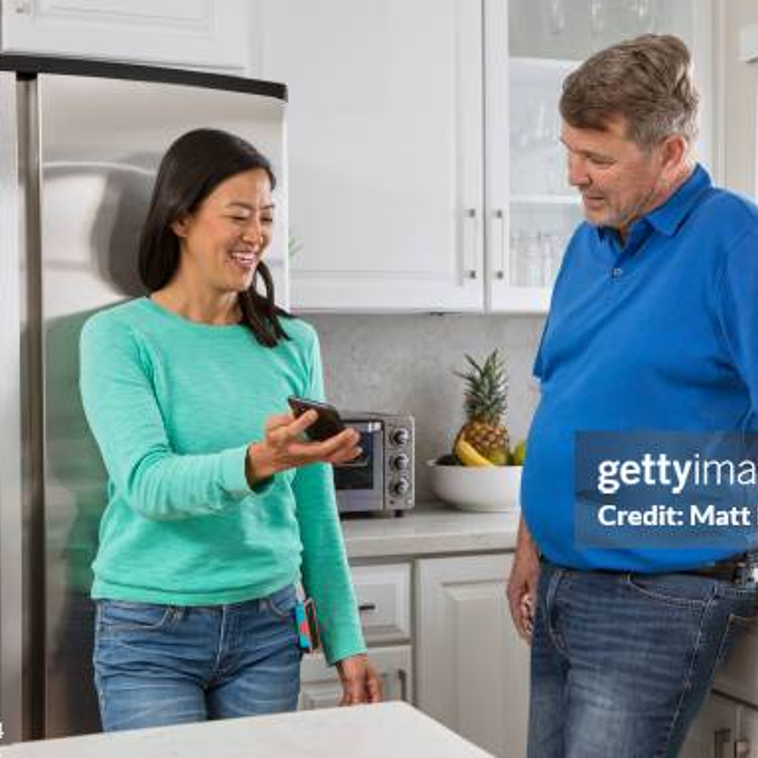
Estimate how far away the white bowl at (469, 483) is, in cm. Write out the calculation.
Edge pixels: (430, 485), (519, 490)
True span ~ 21.0 cm
Apparent span = sqrt((519 - 430)**2 + (490 - 485)**2) = 89 px
Focal length ~ 1290 px
Distance from the camera = focal length * true span / apparent span = 1290 * 21.0 / 89 = 304.4 cm
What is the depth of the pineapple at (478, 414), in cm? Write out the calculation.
Edge pixels: (468, 354), (474, 465)
True span ~ 27.5 cm
Apparent span = sqrt((474 - 468)**2 + (465 - 354)**2) = 111 px
Distance from the camera = focal length * true span / apparent span = 1290 * 27.5 / 111 = 319.6 cm
